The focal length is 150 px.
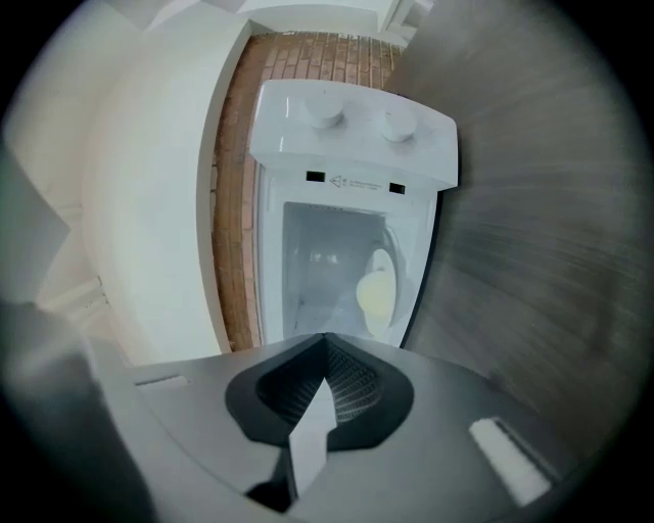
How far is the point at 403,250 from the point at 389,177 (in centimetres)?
10.6

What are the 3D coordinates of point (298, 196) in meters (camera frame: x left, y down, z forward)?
(0.033, -0.074, 0.172)

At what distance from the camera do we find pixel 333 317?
0.481 metres

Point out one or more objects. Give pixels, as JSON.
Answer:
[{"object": "dish", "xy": [377, 297]}]

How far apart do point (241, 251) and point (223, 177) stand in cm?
36.0

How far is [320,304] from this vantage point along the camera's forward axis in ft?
1.655

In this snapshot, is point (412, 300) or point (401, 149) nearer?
point (401, 149)

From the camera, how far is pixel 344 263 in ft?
1.512

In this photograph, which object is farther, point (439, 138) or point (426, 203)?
point (426, 203)

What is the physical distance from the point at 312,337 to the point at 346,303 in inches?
16.77

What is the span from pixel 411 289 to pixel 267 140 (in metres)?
0.266

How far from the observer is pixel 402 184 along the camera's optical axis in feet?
0.559

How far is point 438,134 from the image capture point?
0.127 meters

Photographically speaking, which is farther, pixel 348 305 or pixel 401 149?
pixel 348 305

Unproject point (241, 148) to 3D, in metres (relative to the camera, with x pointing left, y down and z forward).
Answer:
(0.381, -0.494, 0.550)

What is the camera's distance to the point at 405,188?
6.80 inches

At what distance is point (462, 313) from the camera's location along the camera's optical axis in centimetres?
14.6

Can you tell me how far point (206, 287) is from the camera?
0.600 metres
